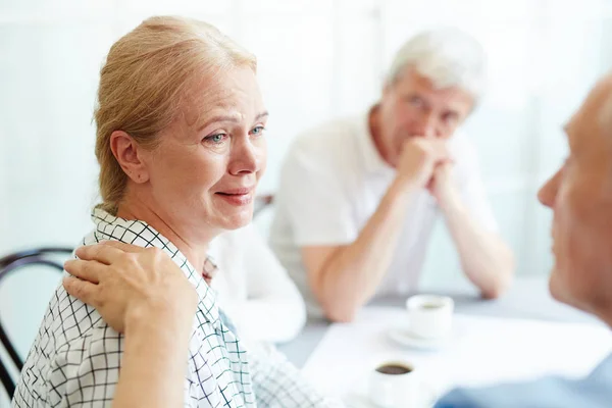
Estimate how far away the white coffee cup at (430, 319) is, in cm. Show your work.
Edge pixels: (406, 308), (453, 308)
Actual size ~ 10.8 cm
Apparent size = 453 - 406 = 47 px
Focal length ~ 630 px
Depth = focal length * actual size / apparent size = 630 * 10.8 / 47 = 144.8 cm
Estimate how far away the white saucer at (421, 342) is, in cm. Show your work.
Edge pixels: (387, 333), (446, 345)
Actual size ~ 13.5 cm
Apparent size = sqrt((446 - 387)**2 + (345 - 333)**2) = 60 px
Depth = focal length * actual size / apparent size = 630 * 13.5 / 60 = 141.8 cm
